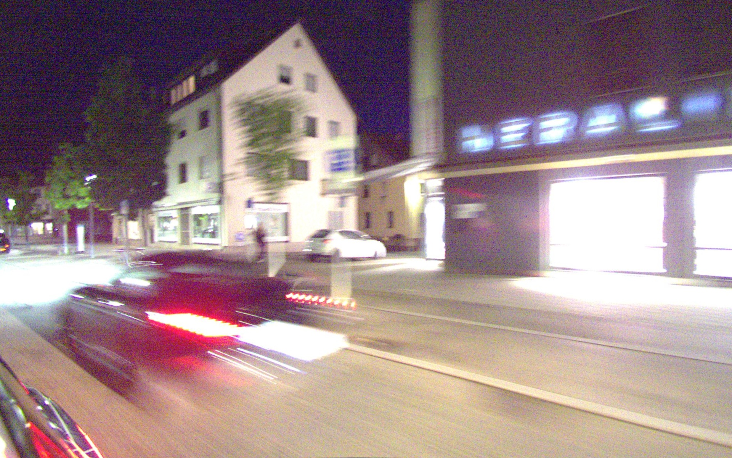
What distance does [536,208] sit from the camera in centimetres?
1014

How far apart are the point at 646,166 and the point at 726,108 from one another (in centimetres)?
172

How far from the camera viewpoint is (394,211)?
33733mm

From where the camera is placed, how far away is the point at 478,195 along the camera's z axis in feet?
35.9

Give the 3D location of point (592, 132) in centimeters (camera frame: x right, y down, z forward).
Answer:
(568, -226, 930)

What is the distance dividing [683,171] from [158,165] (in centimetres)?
1910

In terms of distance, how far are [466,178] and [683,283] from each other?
553cm

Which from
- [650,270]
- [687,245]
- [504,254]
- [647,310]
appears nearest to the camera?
[647,310]

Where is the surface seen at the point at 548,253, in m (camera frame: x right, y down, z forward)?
(4.95, 0.65, 10.01)

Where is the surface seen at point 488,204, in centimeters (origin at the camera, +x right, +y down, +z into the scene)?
(364, -65, 1080)

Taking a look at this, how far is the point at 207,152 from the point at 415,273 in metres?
16.2

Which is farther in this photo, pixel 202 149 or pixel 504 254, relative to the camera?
pixel 202 149

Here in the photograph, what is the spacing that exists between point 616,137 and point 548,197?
199 cm

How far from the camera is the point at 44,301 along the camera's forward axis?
859 cm

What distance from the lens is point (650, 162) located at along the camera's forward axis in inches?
343

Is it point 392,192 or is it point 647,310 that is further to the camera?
point 392,192

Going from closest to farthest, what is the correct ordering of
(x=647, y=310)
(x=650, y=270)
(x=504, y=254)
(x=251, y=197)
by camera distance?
(x=647, y=310), (x=650, y=270), (x=504, y=254), (x=251, y=197)

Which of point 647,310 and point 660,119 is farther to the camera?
point 660,119

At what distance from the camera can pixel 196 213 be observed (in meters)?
24.1

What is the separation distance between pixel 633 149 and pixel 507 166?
2.66 m

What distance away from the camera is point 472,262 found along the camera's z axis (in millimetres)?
11091

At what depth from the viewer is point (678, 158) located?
8419mm

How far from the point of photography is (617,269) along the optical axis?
9.80 m
